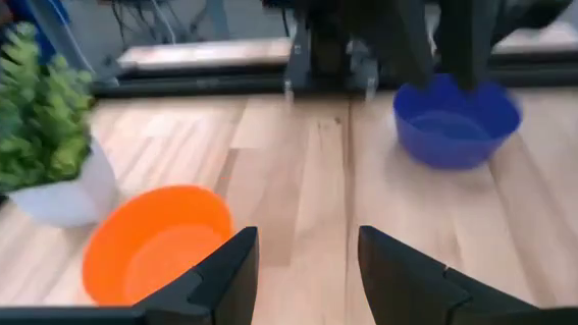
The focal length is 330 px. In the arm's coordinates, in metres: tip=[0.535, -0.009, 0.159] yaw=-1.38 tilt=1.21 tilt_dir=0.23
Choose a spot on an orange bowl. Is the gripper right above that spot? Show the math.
Orange bowl: pixel (163, 232)
Spot straight below the gripper: below the image
Error right in the image ≈ -0.136 m
Error up in the image ≈ 0.136 m
Image right, in the arm's axes = (cos(yaw), sin(yaw)) = (cos(-1.38), sin(-1.38)) = (0.190, -0.982)
Image up, in the arm's axes = (-sin(yaw), cos(yaw)) = (0.982, 0.190)
Move = error right × image right + error up × image up = -0.136 × (0.190, -0.982) + 0.136 × (0.982, 0.190) = (0.108, 0.159) m
Goal = tip + move = (0.535, -0.009) + (0.108, 0.159) = (0.643, 0.150) m
Length of the move = √(0.108² + 0.159²) = 0.192 m
Lined up (within 0.02 m)? 0.192 ≥ 0.02, so no
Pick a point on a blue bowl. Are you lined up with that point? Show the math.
Blue bowl: pixel (456, 123)
Spot straight below the gripper: below the image
Error right in the image ≈ 0.179 m
Error up in the image ≈ 0.263 m
Image right, in the arm's axes = (cos(yaw), sin(yaw)) = (cos(-1.38), sin(-1.38)) = (0.190, -0.982)
Image up, in the arm's axes = (-sin(yaw), cos(yaw)) = (0.982, 0.190)
Move = error right × image right + error up × image up = 0.179 × (0.190, -0.982) + 0.263 × (0.982, 0.190) = (0.292, -0.126) m
Goal = tip + move = (0.535, -0.009) + (0.292, -0.126) = (0.827, -0.135) m
Length of the move = √(0.292² + (-0.126)²) = 0.318 m
Lined up (within 0.02 m)? 0.318 ≥ 0.02, so no
